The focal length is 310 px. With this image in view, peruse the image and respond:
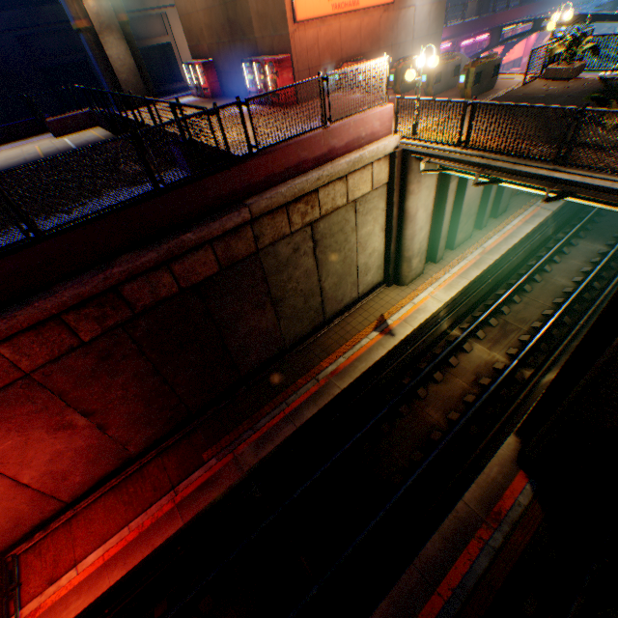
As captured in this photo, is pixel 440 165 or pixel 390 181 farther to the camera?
pixel 390 181

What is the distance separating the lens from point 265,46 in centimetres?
1598

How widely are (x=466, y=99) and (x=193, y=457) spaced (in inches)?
664

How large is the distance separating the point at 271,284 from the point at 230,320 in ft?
5.71

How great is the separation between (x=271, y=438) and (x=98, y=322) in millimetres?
6026

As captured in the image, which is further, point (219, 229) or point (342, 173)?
point (342, 173)

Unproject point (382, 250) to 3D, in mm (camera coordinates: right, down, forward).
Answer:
(3143, -2486, 13148)

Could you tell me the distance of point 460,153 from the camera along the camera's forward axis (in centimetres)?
902

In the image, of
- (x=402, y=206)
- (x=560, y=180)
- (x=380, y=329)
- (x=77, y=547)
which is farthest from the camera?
(x=380, y=329)

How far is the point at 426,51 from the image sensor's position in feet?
65.6

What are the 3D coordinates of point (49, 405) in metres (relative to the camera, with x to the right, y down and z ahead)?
(-6.16, 2.28, 7.34)

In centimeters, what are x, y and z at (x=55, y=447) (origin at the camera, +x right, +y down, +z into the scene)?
(-654, 358, 797)

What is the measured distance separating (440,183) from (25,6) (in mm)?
35854

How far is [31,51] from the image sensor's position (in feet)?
84.6

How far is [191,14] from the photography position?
1952cm

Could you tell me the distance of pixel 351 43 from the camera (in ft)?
54.1

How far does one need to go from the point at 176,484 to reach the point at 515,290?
52.5ft

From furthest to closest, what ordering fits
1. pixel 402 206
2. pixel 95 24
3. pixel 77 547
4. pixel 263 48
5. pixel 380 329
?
1. pixel 95 24
2. pixel 263 48
3. pixel 380 329
4. pixel 402 206
5. pixel 77 547

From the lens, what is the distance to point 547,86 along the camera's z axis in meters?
12.4

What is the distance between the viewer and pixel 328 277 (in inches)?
460

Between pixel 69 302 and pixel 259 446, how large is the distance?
21.6ft

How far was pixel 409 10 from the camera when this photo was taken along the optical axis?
58.3 feet

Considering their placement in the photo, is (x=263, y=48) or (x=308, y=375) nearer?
(x=308, y=375)
